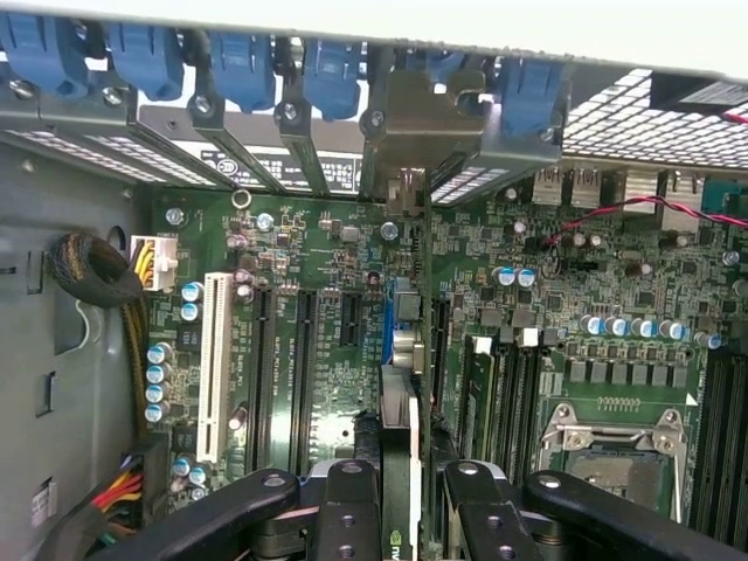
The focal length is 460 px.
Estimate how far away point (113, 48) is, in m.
0.09
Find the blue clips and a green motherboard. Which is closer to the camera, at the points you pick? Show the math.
Blue clips: at (246, 59), depth ~ 9.2 cm
Green motherboard: at (561, 304), depth ~ 22.3 cm
Depths: 9.2 < 22.3
Answer: blue clips
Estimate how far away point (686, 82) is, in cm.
8.2
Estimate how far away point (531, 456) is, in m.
0.23
